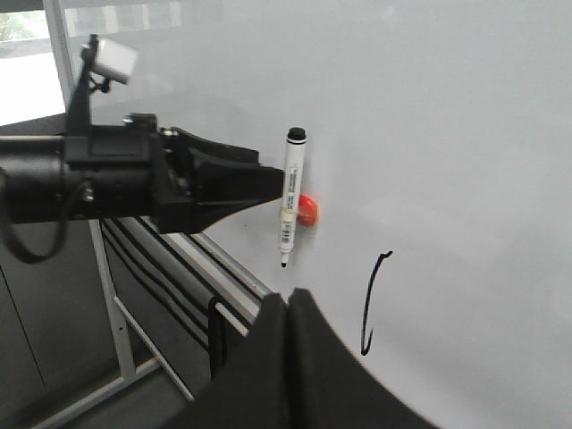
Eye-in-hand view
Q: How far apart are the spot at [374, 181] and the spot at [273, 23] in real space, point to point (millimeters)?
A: Approximately 148 millimeters.
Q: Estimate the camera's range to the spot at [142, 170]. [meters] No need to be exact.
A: Roughly 0.29 meters from the viewpoint.
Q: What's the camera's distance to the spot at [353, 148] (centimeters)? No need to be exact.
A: 32 centimeters or so.
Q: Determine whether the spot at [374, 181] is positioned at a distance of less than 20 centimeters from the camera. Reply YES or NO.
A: NO
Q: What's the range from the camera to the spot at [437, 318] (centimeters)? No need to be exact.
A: The camera is 31 centimeters from the spot at [437, 318].
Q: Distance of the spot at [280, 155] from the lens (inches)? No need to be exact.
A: 15 inches from the camera.
